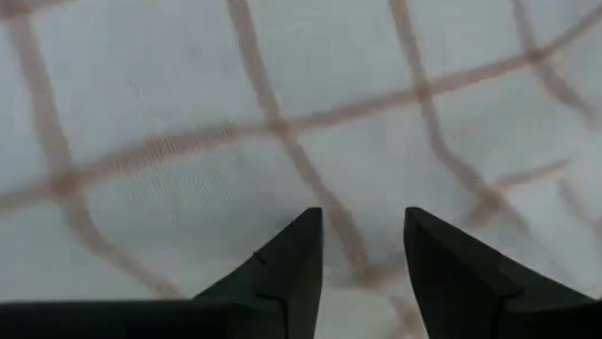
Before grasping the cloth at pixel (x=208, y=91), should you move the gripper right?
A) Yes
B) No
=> B)
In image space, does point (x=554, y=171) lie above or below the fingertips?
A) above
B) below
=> A)
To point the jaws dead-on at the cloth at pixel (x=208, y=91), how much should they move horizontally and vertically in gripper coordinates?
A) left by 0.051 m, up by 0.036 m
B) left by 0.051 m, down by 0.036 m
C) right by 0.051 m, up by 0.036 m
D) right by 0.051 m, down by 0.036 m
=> A)
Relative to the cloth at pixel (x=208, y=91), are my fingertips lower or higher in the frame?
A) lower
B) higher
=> A)
